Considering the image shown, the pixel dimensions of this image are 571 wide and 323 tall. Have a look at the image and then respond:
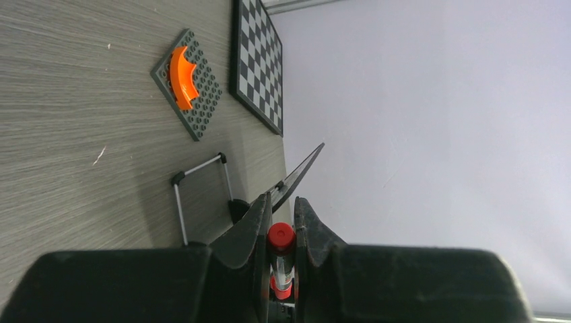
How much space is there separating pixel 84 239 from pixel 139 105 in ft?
0.543

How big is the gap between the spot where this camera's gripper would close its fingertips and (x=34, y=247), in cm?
22.8

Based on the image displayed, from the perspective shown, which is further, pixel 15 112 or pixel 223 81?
pixel 223 81

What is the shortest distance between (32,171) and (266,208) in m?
0.236

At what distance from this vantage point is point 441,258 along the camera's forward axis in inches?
1.30

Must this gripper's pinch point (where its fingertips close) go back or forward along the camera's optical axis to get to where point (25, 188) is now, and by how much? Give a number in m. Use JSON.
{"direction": "forward", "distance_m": 0.083}

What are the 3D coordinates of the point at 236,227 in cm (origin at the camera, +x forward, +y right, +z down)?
(9.6, -1.6, 2.1)

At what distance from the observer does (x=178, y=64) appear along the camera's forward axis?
395mm

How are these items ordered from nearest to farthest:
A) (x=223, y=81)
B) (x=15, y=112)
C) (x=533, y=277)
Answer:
1. (x=15, y=112)
2. (x=223, y=81)
3. (x=533, y=277)

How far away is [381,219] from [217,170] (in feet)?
2.050

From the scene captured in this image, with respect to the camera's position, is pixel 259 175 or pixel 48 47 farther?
pixel 259 175

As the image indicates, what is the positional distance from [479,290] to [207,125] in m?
0.507

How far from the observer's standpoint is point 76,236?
10.68 inches

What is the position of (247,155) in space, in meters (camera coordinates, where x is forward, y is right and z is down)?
(0.665, -0.086, -0.019)

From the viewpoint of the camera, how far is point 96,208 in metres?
0.293

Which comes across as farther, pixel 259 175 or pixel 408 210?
pixel 408 210

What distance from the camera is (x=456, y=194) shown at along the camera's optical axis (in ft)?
2.856

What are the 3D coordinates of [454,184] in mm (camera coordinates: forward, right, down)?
(867, 507, 64)

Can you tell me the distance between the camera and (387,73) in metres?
0.860

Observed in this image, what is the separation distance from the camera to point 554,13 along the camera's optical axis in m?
0.735

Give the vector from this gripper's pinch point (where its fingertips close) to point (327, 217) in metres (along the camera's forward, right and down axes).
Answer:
(0.844, 0.147, 0.165)

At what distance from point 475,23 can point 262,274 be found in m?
0.961

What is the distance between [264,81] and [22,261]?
0.610 m

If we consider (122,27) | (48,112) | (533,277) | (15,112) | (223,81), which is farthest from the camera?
(533,277)

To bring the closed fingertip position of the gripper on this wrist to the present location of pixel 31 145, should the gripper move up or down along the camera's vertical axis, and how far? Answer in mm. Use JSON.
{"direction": "up", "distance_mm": 33}

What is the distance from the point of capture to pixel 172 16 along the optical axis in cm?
42.9

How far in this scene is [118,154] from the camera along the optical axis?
0.322 m
